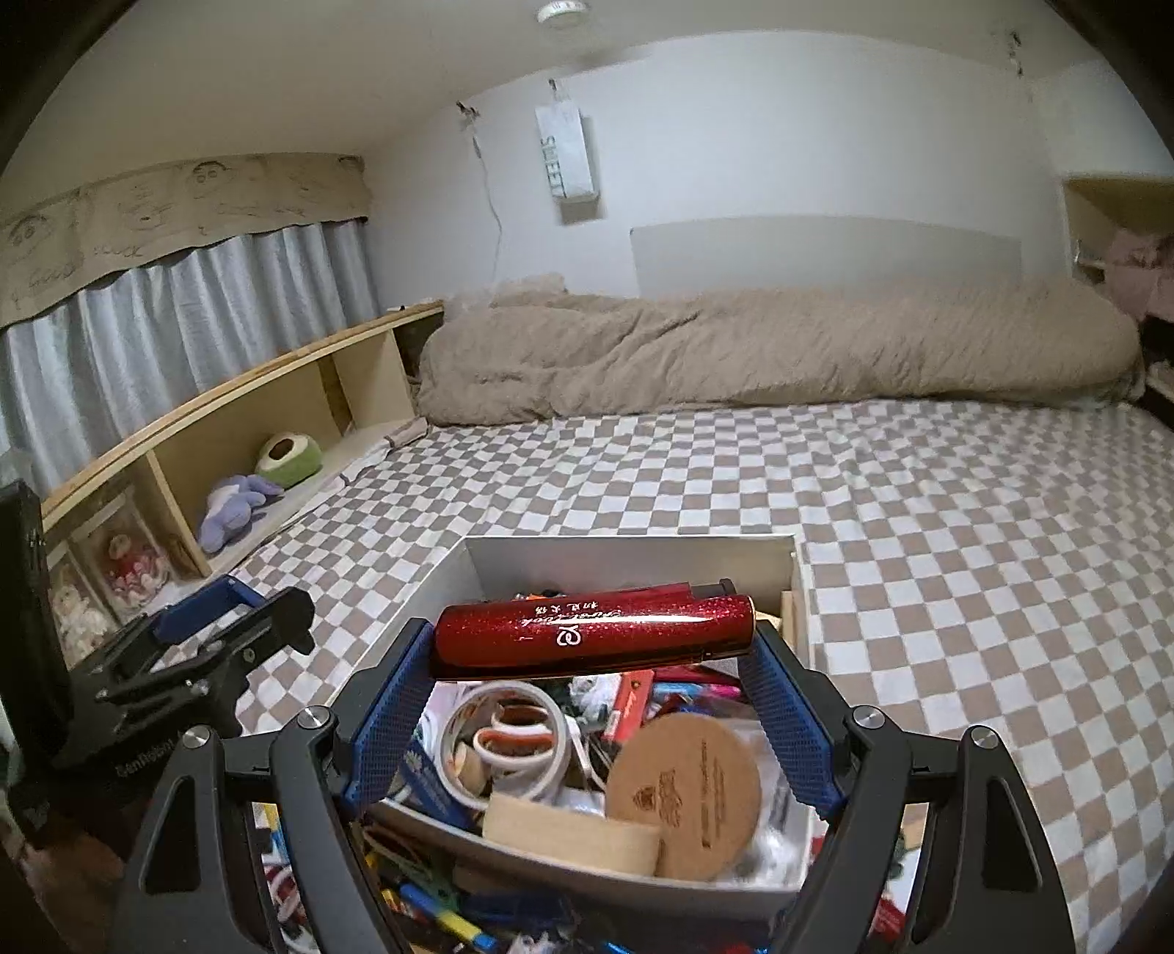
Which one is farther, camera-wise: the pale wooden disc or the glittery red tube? the pale wooden disc
